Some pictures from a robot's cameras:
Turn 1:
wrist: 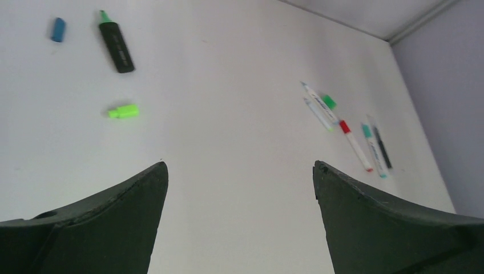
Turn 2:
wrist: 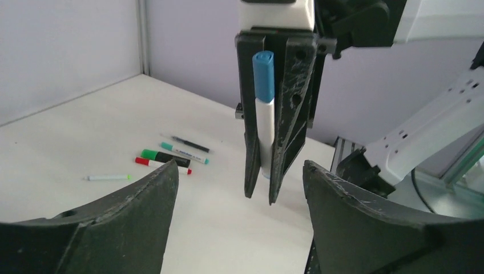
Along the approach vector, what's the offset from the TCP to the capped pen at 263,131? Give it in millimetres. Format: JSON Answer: {"value_mm": 35}
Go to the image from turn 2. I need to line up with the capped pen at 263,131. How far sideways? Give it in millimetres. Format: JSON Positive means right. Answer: {"right_mm": 17}
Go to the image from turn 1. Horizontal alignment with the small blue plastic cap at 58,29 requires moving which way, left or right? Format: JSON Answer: {"value": "left"}
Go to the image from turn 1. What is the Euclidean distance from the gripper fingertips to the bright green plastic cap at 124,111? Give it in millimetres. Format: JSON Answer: {"value_mm": 234}
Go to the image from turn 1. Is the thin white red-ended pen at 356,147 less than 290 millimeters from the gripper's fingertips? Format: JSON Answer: {"value": false}
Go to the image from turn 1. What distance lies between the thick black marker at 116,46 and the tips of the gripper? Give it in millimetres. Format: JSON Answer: {"value_mm": 294}
